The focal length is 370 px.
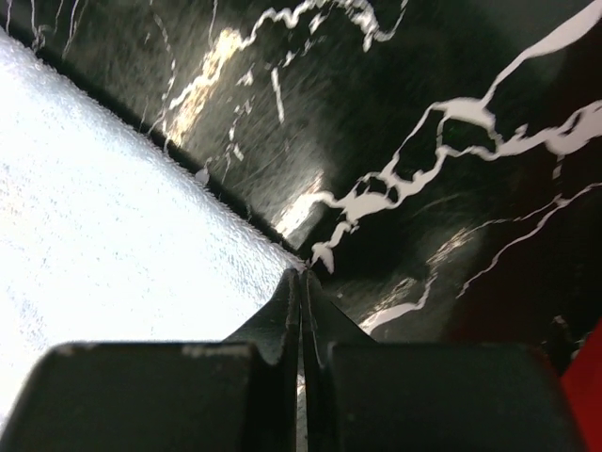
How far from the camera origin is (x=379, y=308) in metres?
0.151

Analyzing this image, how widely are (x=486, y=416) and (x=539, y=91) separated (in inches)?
4.47

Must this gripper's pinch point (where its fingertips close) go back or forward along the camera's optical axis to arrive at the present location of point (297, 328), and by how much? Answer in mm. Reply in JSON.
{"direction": "back", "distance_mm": 58}

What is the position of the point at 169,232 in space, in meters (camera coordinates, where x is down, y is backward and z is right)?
(0.001, -0.154, -0.057)

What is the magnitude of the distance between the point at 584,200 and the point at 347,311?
0.093m

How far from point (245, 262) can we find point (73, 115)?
3.49 inches

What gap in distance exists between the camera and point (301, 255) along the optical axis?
150 mm

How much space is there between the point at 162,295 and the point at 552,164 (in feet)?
0.529

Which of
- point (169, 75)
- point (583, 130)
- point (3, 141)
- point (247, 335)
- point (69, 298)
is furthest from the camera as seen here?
point (69, 298)

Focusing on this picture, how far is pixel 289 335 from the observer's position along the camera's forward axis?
8.4 centimetres

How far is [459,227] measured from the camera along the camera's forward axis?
13.1 centimetres

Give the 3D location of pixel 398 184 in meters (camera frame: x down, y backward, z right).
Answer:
(-0.016, -0.130, 0.033)

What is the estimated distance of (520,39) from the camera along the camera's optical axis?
10.6cm

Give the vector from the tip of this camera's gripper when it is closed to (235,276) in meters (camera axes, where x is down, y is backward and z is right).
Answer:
(0.000, -0.006, -0.027)

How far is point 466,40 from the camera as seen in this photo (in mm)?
109

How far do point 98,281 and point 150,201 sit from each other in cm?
5.4

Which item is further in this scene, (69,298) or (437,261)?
(69,298)

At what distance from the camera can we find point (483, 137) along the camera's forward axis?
0.389ft

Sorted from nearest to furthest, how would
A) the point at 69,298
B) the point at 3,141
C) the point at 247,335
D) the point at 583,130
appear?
the point at 247,335 → the point at 583,130 → the point at 3,141 → the point at 69,298

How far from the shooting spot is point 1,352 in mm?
205

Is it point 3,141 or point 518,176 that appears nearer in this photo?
point 518,176

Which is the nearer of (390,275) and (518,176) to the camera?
(518,176)

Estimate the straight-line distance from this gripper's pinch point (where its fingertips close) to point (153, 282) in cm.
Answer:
6.8

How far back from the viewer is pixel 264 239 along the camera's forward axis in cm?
14.9

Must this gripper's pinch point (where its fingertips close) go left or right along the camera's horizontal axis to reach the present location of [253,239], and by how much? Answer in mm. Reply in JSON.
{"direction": "left", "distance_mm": 19}

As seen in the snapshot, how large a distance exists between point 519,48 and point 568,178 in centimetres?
4.4

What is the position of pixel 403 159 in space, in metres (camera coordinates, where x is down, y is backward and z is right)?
(-0.024, -0.127, 0.034)
